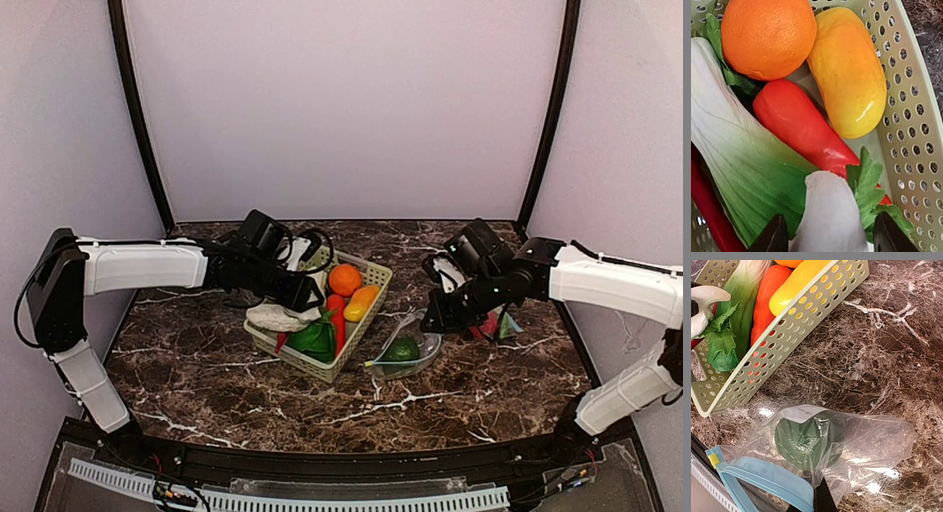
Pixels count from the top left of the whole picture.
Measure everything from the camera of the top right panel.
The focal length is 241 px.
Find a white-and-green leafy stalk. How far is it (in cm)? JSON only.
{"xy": [727, 131], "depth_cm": 13.9}
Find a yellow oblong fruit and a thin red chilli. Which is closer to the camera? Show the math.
Yellow oblong fruit: pixel (848, 71), depth ≈ 17.8 cm
Thin red chilli: pixel (695, 183), depth ≈ 14.2 cm
Comparison: 14.2 < 17.8
Closer to the camera: thin red chilli
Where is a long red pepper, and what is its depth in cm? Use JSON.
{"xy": [800, 127], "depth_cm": 17.2}
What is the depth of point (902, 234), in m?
0.071
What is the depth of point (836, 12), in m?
0.199
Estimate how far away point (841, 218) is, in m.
0.085
